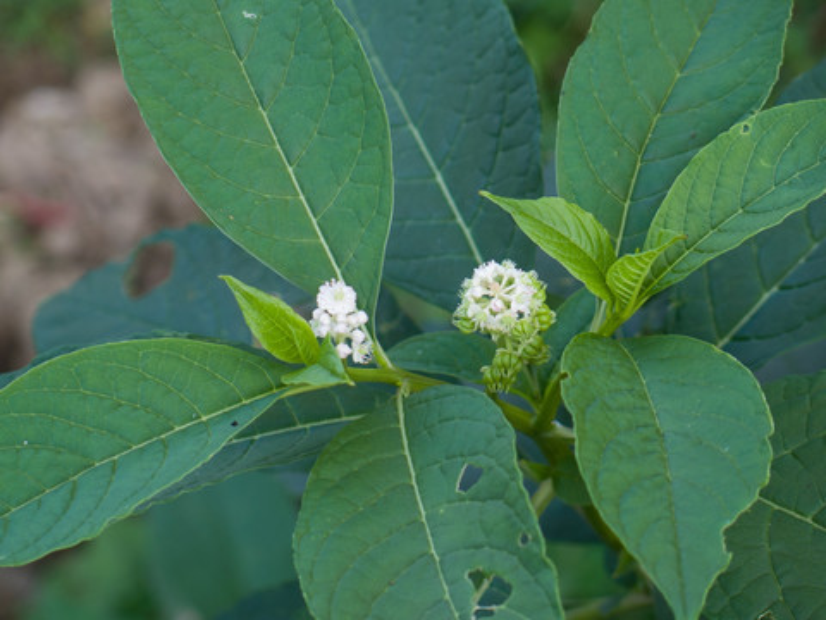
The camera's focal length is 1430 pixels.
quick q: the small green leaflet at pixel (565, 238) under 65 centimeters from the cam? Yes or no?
Yes.
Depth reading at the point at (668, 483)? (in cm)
~31.7 centimeters.
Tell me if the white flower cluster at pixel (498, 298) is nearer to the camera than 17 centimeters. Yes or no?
No.
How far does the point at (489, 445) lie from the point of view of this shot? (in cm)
~34.0 centimeters.
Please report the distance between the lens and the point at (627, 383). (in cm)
~34.1 centimeters.
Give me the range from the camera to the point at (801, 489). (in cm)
~37.0 centimeters.
